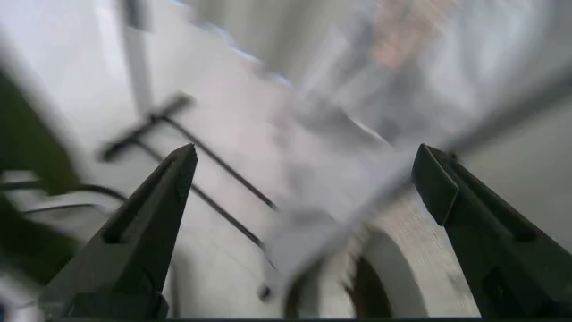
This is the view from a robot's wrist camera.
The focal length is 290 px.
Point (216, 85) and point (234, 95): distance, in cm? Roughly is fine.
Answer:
Best guess: 9 centimeters.
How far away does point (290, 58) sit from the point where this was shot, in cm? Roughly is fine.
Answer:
Roughly 128 centimeters.
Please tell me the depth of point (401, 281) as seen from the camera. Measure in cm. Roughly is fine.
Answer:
88 centimeters or so.
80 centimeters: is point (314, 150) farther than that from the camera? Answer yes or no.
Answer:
no
